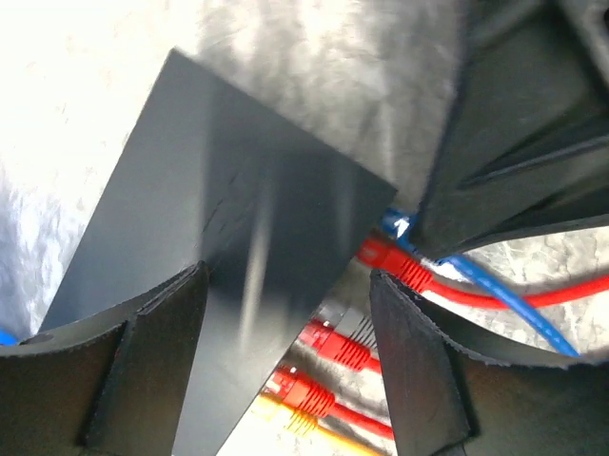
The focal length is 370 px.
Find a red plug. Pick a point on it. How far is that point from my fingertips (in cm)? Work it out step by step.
Where the fingertips would meet: at (288, 274), depth ≈ 14.9 cm
Red plug: at (335, 347), depth ≈ 17.6 cm
Ahead = object depth - fingertip depth = 17.6 - 14.9 = 2.7 cm
Right of the fingertips ≈ 2.1 cm
Down from the fingertips ≈ 3.8 cm
Total distance = √(ahead² + right² + down²) = √(2.7² + 2.1² + 3.8²) = 5.1 cm
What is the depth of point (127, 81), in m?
0.167
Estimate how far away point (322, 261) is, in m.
0.145
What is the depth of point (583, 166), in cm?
10.2
